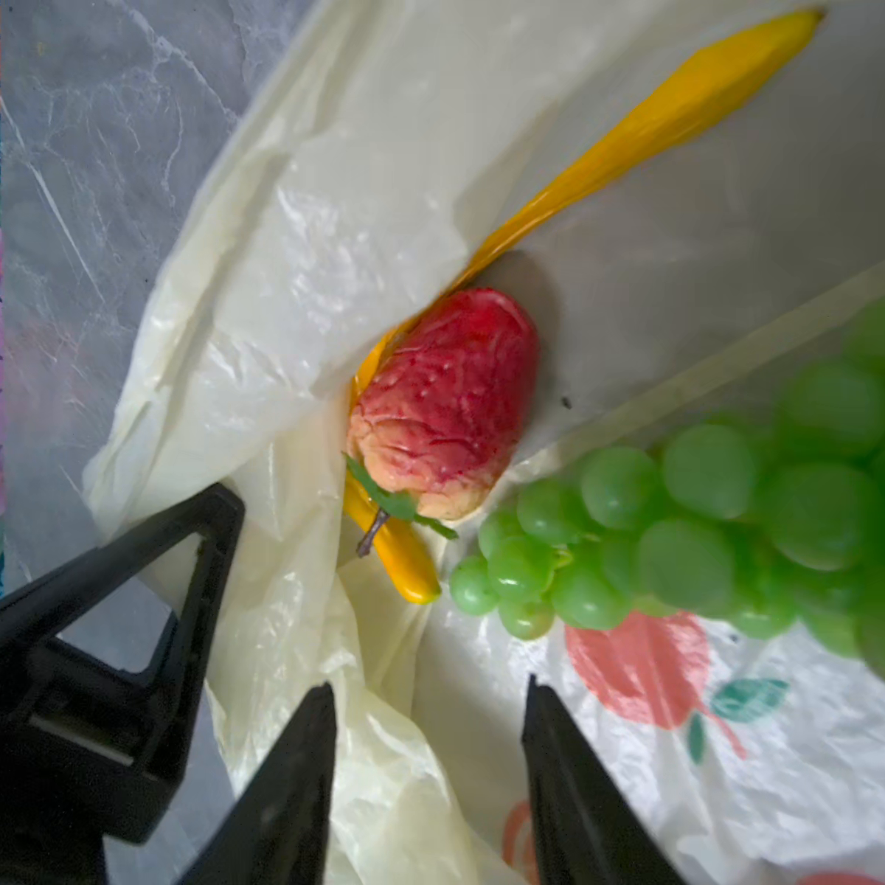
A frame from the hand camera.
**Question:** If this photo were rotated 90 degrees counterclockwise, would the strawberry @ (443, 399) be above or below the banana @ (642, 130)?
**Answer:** Below

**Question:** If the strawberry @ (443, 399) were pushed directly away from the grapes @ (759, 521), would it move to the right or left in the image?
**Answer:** Left

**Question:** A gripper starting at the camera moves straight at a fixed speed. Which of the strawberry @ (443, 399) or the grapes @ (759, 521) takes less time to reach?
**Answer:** The grapes

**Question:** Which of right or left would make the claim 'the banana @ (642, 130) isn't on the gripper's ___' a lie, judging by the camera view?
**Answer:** Right

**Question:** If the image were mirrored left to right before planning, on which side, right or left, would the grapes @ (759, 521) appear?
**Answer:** Left

